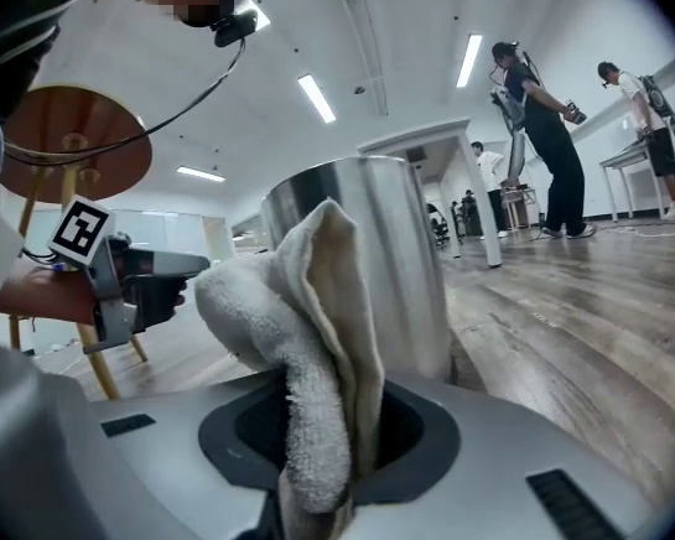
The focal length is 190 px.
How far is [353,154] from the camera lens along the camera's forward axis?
4.118 metres

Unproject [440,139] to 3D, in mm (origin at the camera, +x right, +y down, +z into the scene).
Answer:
(519, -656, 772)

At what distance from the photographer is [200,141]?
10.559 ft

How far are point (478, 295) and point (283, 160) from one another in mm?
5459

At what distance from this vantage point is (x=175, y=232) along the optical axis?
12.086 feet

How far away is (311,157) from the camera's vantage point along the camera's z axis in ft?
14.441

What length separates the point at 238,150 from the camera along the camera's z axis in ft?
13.177

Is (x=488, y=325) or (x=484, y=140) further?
(x=484, y=140)

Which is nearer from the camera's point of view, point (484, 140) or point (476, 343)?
point (476, 343)

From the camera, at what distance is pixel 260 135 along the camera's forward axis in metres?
3.769

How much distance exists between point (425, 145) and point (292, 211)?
101.3 centimetres

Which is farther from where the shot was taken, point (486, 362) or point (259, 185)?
point (259, 185)

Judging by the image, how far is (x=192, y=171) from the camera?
318.1cm

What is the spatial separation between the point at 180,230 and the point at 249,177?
2.503 m

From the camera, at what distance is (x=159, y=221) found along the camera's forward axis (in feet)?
10.820

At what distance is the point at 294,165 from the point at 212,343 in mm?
5040

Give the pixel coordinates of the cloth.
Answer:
(302,328)

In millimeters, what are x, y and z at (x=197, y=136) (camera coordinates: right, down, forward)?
(-3088, -3016, 3063)
